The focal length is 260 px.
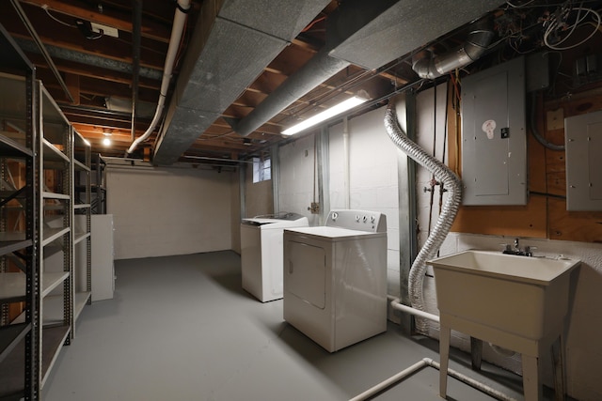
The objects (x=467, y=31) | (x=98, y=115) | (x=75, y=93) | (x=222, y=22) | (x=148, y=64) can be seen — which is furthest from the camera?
(x=98, y=115)

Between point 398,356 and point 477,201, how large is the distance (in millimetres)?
1347

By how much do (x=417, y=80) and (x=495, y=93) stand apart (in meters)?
0.64

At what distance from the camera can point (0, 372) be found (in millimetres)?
1511

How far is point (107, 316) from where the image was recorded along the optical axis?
9.11ft

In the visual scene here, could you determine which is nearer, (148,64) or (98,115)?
(148,64)

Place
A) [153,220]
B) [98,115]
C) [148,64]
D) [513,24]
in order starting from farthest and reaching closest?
[153,220] > [98,115] > [148,64] > [513,24]

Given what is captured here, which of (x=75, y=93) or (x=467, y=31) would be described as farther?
(x=75, y=93)

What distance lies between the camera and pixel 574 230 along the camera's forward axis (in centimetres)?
154

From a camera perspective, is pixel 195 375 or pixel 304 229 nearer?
pixel 195 375

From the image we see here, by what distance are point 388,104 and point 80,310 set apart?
3.58 metres

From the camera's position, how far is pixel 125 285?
12.7ft

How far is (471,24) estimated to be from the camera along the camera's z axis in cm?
160

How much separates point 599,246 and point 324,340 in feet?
6.21

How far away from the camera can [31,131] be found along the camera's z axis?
139 centimetres

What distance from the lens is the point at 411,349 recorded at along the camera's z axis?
2.11 meters

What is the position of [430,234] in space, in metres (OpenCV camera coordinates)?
(1.07, 0.28, 2.12)

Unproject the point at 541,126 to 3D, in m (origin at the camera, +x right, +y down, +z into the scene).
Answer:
(1.58, -0.49, 1.67)

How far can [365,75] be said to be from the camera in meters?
2.20

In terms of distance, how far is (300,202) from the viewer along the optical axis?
4.00 m

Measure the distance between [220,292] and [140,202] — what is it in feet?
12.4

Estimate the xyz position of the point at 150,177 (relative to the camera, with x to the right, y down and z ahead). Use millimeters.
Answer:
(-3570, -556, 6035)

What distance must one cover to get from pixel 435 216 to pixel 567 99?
1.10 metres
